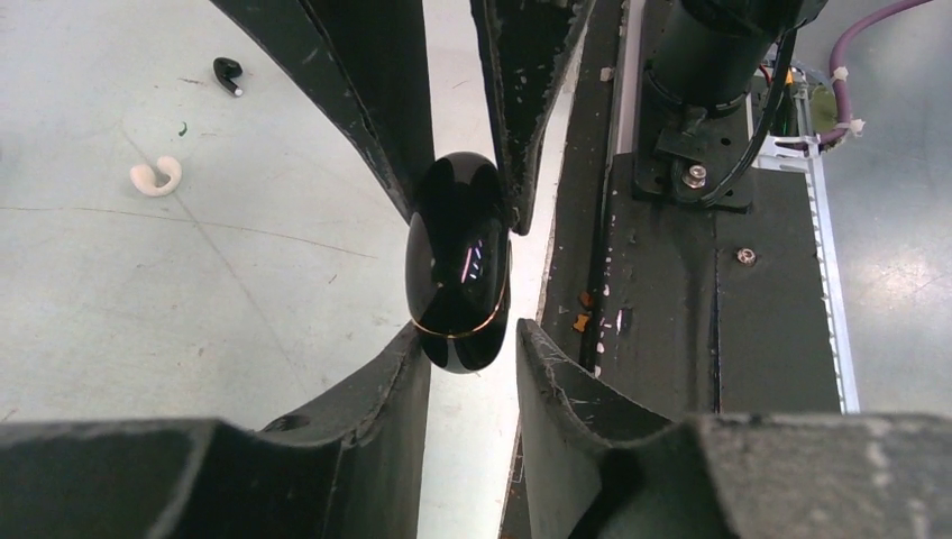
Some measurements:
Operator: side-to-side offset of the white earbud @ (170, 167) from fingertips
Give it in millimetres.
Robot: 187 millimetres left
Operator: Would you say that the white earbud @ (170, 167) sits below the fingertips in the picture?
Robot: no
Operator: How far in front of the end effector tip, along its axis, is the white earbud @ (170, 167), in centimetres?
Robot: 15.5 centimetres
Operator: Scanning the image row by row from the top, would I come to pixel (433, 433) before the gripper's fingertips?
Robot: no
